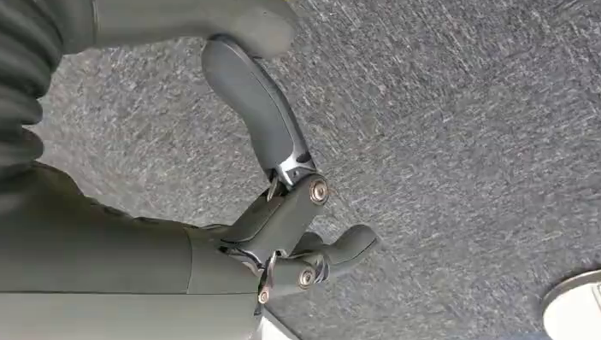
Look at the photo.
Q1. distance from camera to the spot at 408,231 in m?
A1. 0.831

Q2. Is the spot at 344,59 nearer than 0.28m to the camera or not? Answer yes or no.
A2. no

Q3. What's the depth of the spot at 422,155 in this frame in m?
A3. 0.707

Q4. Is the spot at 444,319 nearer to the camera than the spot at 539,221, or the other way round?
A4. spot at 539,221

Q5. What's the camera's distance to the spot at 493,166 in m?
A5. 0.687

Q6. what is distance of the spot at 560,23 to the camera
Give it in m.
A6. 0.527

